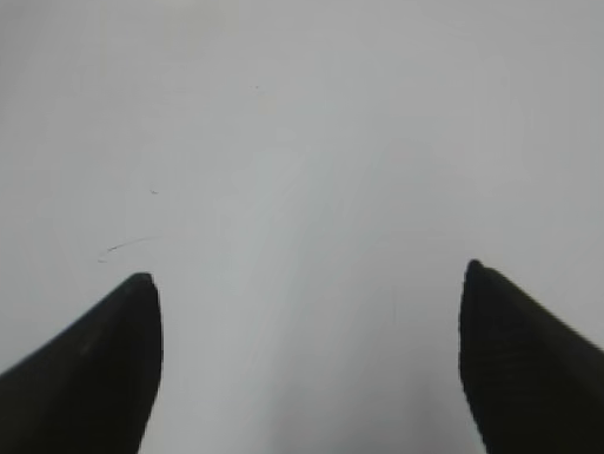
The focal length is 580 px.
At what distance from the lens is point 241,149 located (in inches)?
15.70

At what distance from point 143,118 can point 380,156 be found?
17.2cm

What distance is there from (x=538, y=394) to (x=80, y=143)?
0.373 meters

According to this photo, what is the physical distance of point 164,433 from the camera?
300mm

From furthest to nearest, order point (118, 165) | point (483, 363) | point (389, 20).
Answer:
point (389, 20), point (118, 165), point (483, 363)

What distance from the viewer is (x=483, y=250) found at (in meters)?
0.355

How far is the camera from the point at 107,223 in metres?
0.366

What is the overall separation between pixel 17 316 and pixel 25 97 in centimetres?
17.7

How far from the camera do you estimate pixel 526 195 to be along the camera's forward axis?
37.7cm

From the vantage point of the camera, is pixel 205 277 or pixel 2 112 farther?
pixel 2 112

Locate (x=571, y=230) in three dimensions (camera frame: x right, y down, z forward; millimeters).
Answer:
(170, 2, 362)

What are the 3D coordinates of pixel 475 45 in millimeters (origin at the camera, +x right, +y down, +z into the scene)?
(140, -147, 458)

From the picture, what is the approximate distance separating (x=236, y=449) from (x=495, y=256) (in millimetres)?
184

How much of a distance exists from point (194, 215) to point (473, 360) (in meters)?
0.277

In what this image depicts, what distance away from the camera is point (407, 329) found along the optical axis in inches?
12.90

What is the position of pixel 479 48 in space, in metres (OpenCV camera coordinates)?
(0.143, -0.143, 0.455)

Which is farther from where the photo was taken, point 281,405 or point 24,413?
point 281,405

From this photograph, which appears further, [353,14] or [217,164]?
[353,14]

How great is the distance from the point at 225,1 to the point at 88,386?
0.458 meters

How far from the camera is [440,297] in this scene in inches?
13.31

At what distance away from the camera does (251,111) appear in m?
0.418

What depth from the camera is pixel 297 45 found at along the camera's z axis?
45.8cm

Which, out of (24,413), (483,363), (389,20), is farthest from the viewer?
(389,20)
